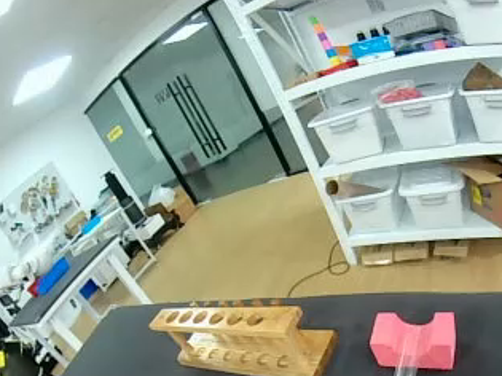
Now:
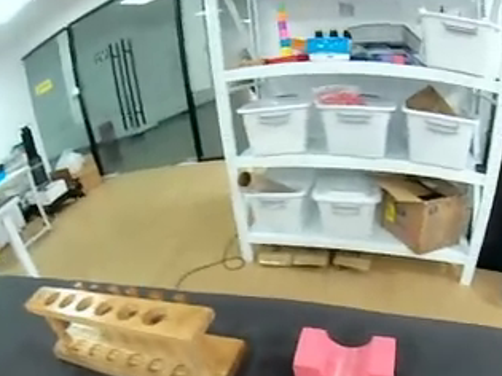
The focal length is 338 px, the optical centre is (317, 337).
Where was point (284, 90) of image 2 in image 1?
[346, 96]
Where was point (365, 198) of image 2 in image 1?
[449, 186]
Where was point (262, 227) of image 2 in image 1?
[359, 229]
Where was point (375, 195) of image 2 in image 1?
[458, 181]
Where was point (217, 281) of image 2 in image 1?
[324, 286]
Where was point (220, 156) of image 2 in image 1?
[305, 169]
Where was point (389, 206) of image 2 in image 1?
[474, 190]
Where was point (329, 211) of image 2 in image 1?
[418, 204]
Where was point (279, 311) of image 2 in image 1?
[369, 303]
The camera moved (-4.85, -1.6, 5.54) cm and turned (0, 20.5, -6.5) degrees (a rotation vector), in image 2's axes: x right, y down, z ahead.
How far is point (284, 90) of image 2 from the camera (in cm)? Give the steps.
Same point in image 1: (346, 96)
Lens distortion: too large to triangulate
Depth ≈ 140.4 cm
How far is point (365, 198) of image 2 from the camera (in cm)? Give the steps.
Same point in image 1: (449, 186)
Lens distortion: too large to triangulate
Depth ≈ 136.8 cm
